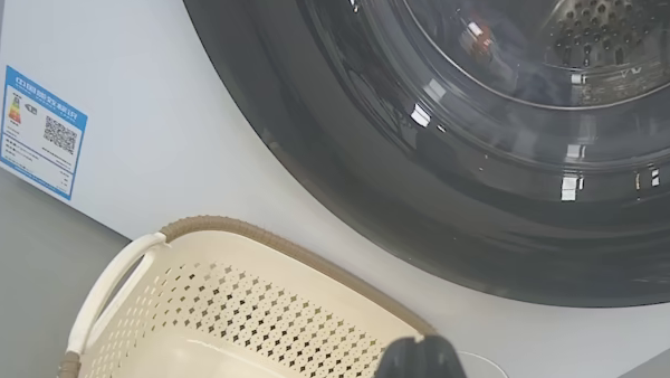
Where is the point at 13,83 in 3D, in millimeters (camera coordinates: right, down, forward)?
(-233, -76, 455)

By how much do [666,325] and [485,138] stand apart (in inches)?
9.15

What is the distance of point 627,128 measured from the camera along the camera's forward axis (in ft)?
1.064

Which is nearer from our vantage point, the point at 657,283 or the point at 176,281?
the point at 657,283

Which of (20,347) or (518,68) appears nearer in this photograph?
(518,68)

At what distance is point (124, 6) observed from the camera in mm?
384

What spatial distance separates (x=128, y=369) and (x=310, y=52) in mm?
306

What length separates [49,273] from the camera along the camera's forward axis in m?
0.498

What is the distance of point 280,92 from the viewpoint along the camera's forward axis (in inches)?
13.63

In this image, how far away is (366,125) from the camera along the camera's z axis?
347mm

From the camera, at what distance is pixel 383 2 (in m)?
0.343

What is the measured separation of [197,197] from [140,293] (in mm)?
89

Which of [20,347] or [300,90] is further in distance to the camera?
[20,347]

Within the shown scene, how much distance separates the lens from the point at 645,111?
31.7 cm

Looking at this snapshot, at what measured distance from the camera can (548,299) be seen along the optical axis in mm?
357

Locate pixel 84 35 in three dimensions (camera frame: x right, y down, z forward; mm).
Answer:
(-163, -100, 407)

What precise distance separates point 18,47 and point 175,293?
0.209 metres

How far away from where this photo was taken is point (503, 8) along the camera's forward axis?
0.328 m

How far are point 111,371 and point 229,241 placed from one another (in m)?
0.136

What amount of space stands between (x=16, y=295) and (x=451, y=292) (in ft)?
1.151

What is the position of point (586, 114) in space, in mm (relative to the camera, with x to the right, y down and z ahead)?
(161, -49, 334)
